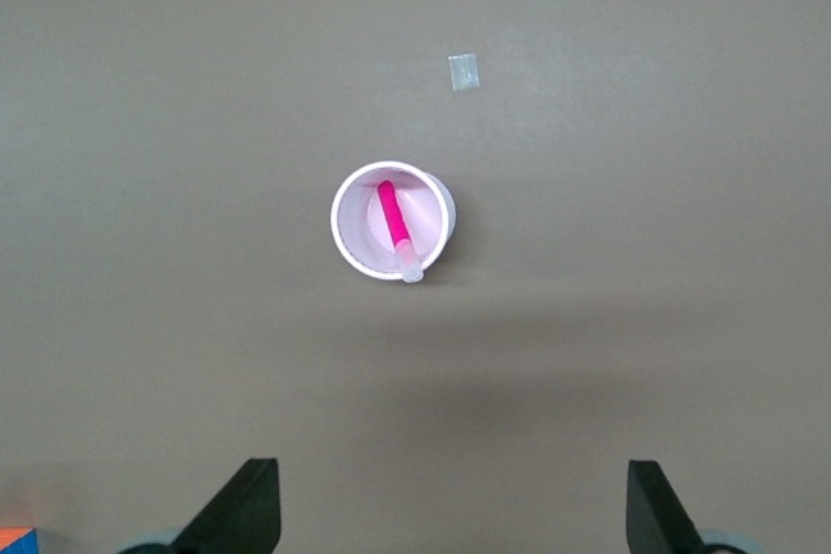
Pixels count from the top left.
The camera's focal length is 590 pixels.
TCP to the pink marker along tool axis - 11 inches
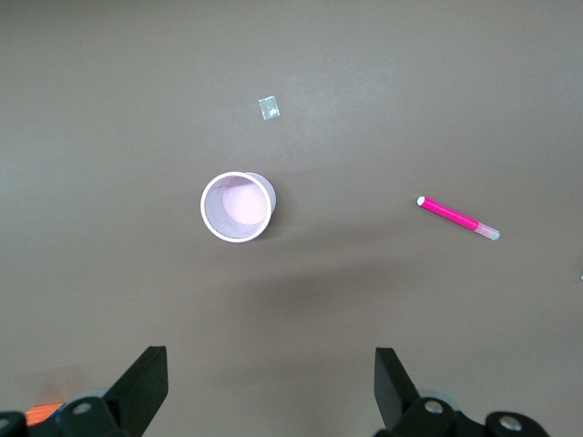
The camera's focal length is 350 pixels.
TCP to the pink marker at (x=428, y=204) along tool axis - 14 inches
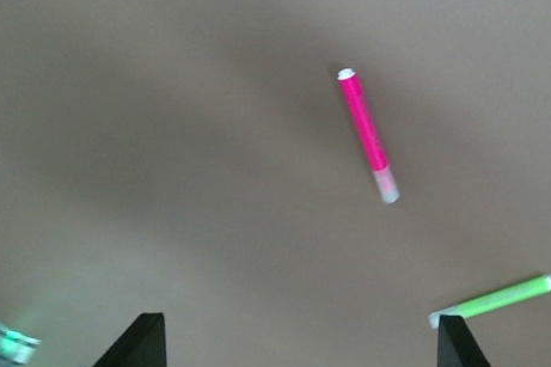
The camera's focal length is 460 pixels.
TCP to the pink marker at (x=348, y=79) along tool axis - 9 inches
